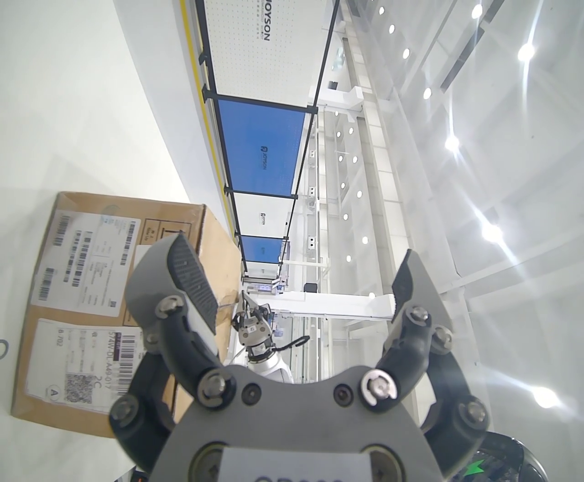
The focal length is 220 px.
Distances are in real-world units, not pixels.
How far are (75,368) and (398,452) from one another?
29.1cm

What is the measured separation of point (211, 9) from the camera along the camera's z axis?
5.167ft

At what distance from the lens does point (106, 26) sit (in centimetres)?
24.3

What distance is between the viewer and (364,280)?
578.4cm

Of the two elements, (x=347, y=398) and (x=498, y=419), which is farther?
(x=498, y=419)

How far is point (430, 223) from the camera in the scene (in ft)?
15.479

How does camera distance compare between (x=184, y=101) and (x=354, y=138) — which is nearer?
(x=184, y=101)

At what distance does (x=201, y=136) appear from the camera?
223.1 cm

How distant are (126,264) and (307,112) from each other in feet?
8.197

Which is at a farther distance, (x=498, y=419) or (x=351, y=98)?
(x=351, y=98)

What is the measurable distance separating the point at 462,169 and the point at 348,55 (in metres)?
5.021

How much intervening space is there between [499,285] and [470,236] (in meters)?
0.988

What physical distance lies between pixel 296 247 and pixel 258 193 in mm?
3520

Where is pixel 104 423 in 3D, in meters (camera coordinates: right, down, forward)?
(-0.182, 0.173, 0.188)

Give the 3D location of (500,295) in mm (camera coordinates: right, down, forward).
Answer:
(3301, 877, 3349)

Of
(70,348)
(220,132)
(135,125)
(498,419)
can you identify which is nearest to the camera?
(70,348)

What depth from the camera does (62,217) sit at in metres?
0.225

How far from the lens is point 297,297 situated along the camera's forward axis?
488.0 centimetres

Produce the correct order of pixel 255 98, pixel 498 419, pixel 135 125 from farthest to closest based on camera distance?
pixel 498 419
pixel 255 98
pixel 135 125

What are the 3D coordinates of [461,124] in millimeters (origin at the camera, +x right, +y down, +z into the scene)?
(3124, -2225, 3945)

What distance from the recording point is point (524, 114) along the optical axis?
9.402 ft

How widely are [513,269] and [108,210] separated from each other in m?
4.603

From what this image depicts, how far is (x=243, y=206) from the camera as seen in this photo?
3625 millimetres
